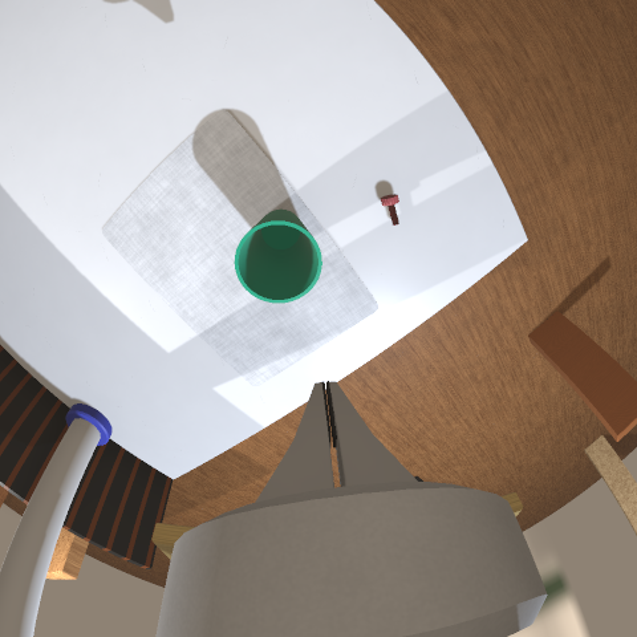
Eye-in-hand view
Do I correct left or right to get aligned with the cup at pixel (278,259)?
left
The bolt at pixel (392,209) — left of the gripper or not? Yes or no?
no
If I wanted my jaws lined up with the spot at (129,382), how far would I slide sideways? No need to be exact.
left by 26 cm
In the image from the wrist camera, what shift lines the gripper up on the spot at (153,142)? No need to be exact.
left by 16 cm; up by 11 cm
Approach-axis distance from fingertips to the bolt at pixel (392,209), please. No need to be exact.
about 24 cm
How big is the sideways gap from the hand to the spot at (369,299), and which way? No need to be exact.
right by 8 cm
To get the bolt at pixel (392,209) straight ahead of the gripper, up or down in its camera view?
up
